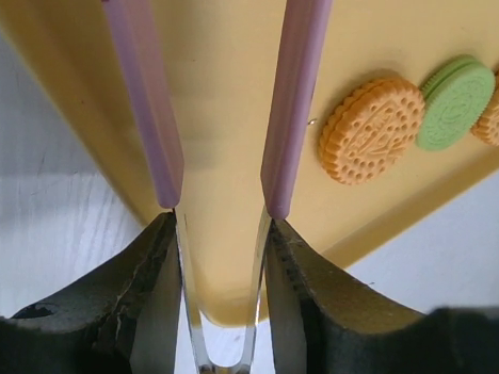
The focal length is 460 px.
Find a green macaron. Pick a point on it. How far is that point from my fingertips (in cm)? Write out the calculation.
Where the fingertips would meet: at (225, 223), depth ≈ 14.9 cm
Green macaron: at (460, 86), depth ≈ 19.8 cm
Ahead = object depth − fingertip depth = 19.8 − 14.9 = 4.9 cm
Right of the fingertips ≈ 10.1 cm
Down from the fingertips ≈ -5.3 cm
Straight-line distance = √(ahead² + right² + down²) = √(4.9² + 10.1² + (-5.3)²) = 12.4 cm
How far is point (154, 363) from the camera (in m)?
0.085
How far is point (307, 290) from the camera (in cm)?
8.3
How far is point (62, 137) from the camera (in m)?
0.136
